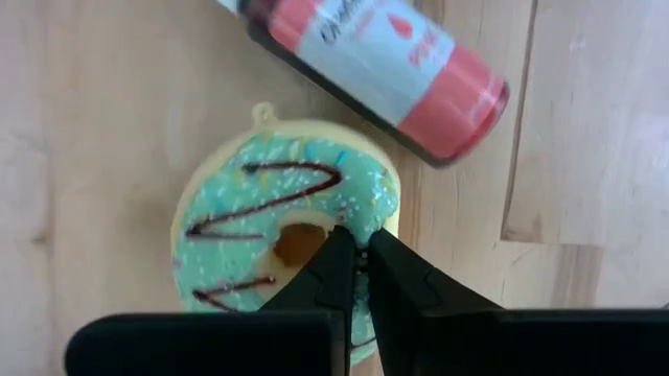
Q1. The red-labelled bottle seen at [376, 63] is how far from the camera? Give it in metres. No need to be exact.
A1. Estimated at 0.09 metres.

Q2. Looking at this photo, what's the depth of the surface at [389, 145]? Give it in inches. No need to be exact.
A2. I'd say 5 inches.

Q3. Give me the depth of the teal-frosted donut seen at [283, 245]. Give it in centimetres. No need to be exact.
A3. It's roughly 10 centimetres from the lens.

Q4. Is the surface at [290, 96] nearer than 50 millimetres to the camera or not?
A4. Nope.

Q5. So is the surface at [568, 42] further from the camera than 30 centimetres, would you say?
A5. Nope.

